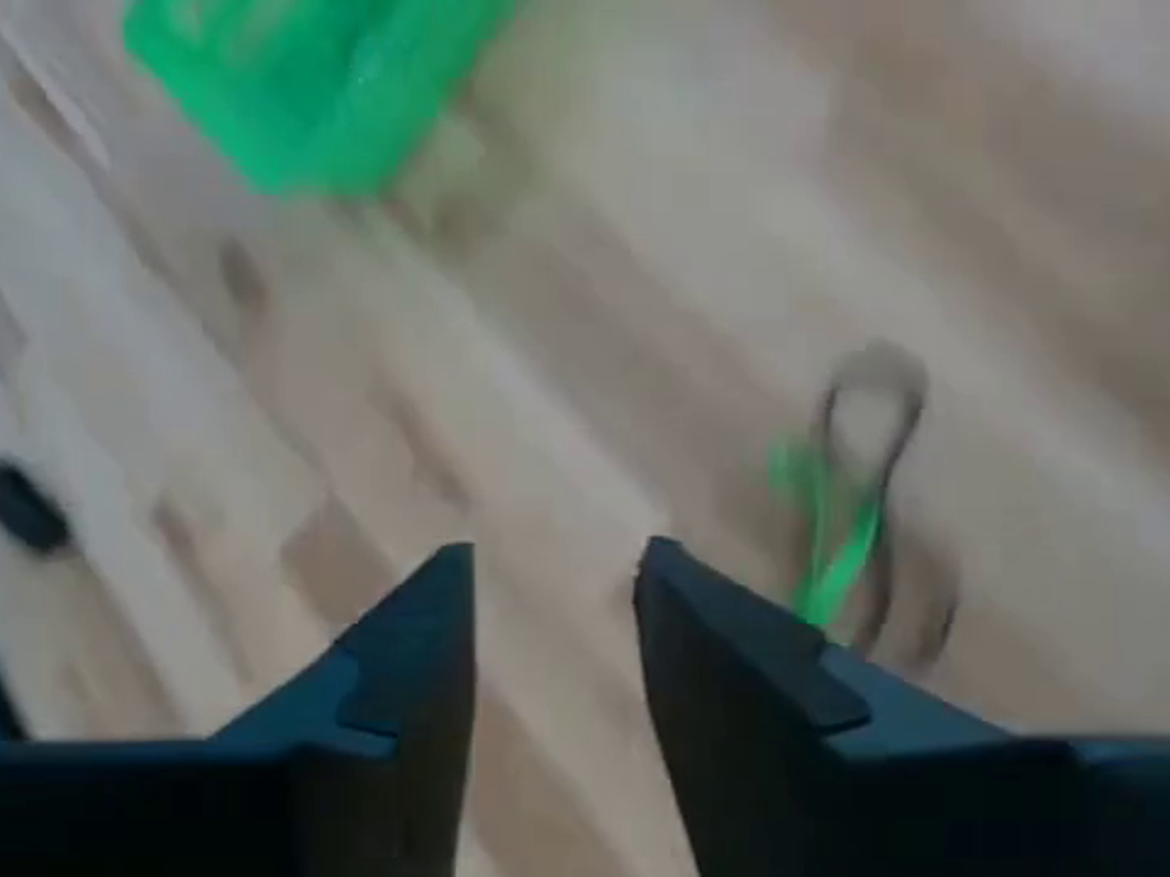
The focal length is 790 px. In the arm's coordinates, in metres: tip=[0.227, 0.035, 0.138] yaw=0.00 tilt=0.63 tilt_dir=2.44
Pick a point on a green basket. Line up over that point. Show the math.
Green basket: at (310, 81)
Where the gripper would land: (768, 514)
Error right in the image ≈ -0.175 m
Error up in the image ≈ 0.170 m
Image right, in the arm's axes = (cos(yaw), sin(yaw)) = (cos(0.00), sin(0.00)) = (1.000, 0.000)
Image up, in the arm's axes = (-sin(yaw), cos(yaw)) = (0.000, 1.000)
Move = error right × image right + error up × image up = -0.175 × (1.000, 0.000) + 0.170 × (0.000, 1.000) = (-0.175, 0.170) m
Goal = tip + move = (0.227, 0.035) + (-0.175, 0.170) = (0.052, 0.205) m
Length of the move = √((-0.175)² + 0.170²) = 0.244 m
Lined up before moving (within 0.02 m)? 0.244 ≥ 0.02, so no
